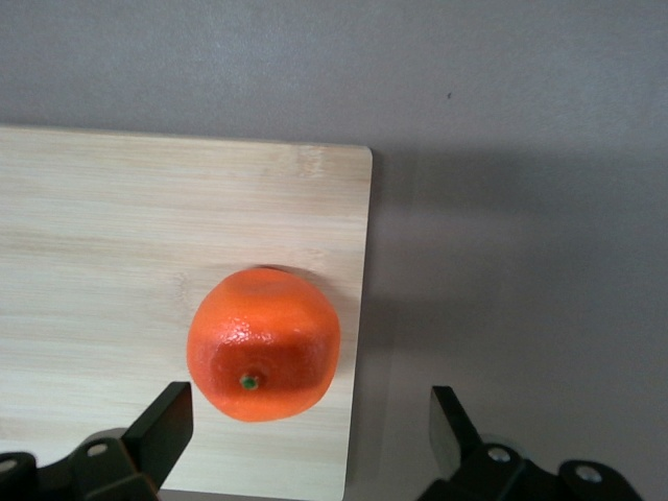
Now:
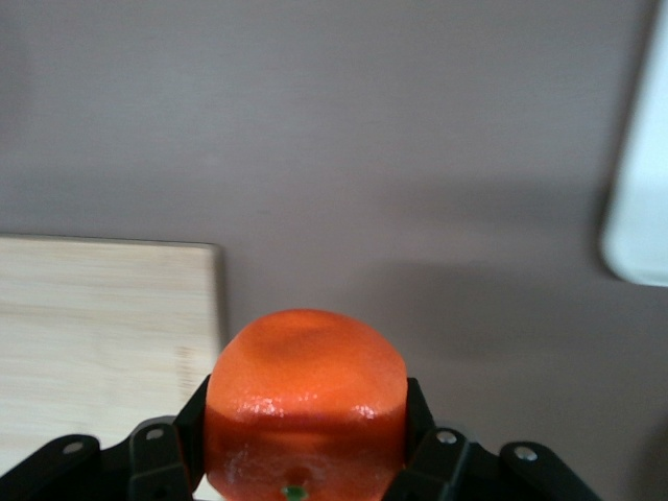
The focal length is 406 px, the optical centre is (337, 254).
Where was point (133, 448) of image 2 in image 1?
on the gripper
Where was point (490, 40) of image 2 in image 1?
out of view
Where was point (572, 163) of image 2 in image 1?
out of view
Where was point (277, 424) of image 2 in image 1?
moved
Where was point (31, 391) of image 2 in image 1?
[78, 364]
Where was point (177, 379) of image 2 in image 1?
hidden
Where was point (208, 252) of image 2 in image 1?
[368, 155]
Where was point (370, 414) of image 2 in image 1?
moved
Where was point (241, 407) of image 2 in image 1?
moved
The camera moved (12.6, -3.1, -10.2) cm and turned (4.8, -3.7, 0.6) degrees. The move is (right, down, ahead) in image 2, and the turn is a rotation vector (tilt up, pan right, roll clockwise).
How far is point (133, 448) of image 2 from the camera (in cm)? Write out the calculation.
Same point in image 1: it moves with the camera, so can't triangulate
Depth by eye ≈ 10.5 cm
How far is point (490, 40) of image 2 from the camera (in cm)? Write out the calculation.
Same point in image 1: out of view, so can't triangulate
Depth by eye ≈ 26.9 cm
